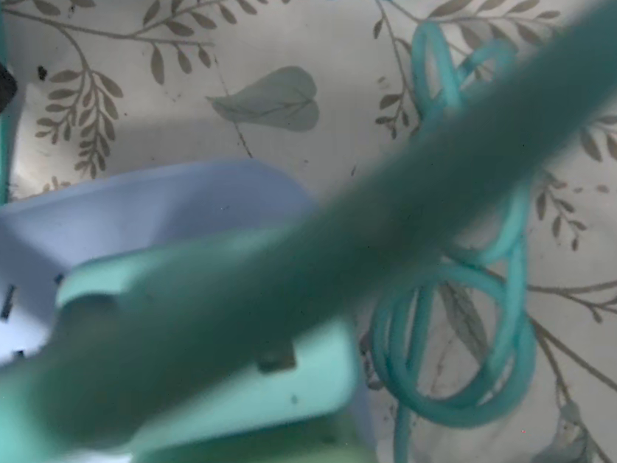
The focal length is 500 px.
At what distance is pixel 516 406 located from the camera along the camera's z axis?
149 mm

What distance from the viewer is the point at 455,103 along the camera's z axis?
0.14m

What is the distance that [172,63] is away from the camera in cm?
14.4

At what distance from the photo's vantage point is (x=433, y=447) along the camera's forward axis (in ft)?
0.48

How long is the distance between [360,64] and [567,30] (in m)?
0.06

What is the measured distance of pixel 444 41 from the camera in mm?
150

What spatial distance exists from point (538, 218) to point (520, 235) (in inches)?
0.65

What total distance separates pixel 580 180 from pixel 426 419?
8.0cm

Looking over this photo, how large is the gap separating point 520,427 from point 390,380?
4.1 cm

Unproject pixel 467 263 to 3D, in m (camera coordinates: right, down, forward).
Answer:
(0.044, 0.009, 0.146)

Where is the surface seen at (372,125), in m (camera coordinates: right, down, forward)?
(0.018, -0.029, 0.149)

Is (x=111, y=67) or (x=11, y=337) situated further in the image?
(x=111, y=67)

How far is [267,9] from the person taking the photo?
148 millimetres

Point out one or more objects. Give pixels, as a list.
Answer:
- teal plug (312, 407)

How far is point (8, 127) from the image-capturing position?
0.453 ft

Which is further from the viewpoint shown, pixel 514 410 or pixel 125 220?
pixel 514 410

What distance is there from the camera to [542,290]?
0.15 m
